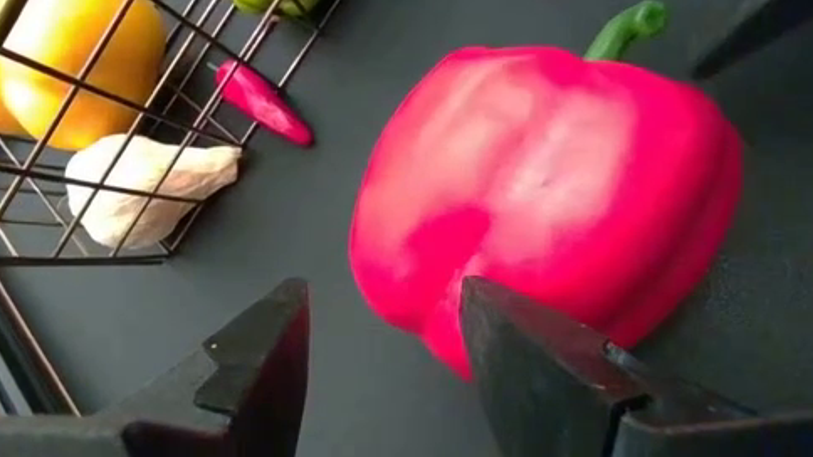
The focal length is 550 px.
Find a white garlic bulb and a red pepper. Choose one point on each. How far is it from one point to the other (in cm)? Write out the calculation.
White garlic bulb: at (205, 167), depth ~ 22.1 cm
Red pepper: at (553, 182), depth ~ 10.2 cm
Difference across the image ~ 9.4 cm
Depth difference = 22.1 - 10.2 = 11.9 cm
Total distance = sqrt(difference across the image**2 + depth difference**2) = sqrt(9.4**2 + 11.9**2) = 15.2 cm
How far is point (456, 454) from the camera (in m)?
0.17
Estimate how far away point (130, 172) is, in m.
0.21
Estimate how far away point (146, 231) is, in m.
0.22
